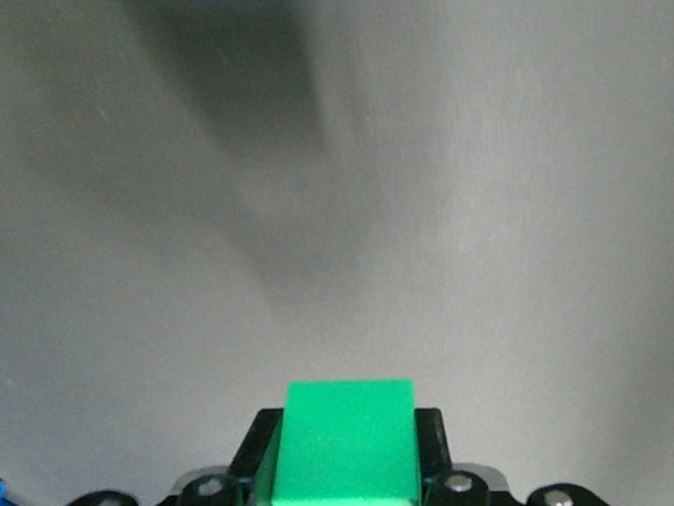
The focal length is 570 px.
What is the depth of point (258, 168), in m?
0.21
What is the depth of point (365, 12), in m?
0.17
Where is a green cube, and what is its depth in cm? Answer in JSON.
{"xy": [348, 469], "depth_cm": 13.2}
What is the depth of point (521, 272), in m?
0.25
